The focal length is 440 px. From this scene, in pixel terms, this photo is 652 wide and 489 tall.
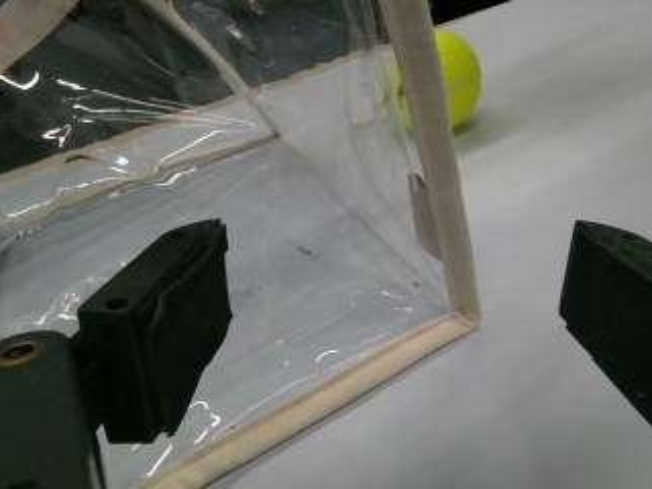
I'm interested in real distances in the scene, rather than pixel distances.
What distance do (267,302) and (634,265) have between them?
157 millimetres

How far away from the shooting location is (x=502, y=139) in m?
0.282

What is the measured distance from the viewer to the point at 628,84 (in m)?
0.309

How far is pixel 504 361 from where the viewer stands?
15.5 cm

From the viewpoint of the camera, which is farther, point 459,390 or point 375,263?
point 375,263

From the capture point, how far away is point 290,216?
0.854 ft

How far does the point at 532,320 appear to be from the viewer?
0.165m

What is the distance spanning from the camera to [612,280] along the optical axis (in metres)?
0.080

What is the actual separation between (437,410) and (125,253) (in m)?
0.202

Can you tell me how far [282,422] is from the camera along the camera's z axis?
0.155 m

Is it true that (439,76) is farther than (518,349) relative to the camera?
No

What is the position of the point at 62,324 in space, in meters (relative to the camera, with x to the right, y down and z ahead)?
(-0.128, 0.039, 0.226)

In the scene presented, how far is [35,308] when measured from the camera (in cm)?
24.2

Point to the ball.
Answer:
[447,72]

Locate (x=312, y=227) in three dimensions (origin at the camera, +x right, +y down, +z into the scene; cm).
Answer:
(-0.7, -1.0, 24.8)

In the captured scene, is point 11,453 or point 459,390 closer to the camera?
point 11,453

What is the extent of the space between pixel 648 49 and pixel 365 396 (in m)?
0.393

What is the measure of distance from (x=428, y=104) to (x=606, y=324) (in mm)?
73
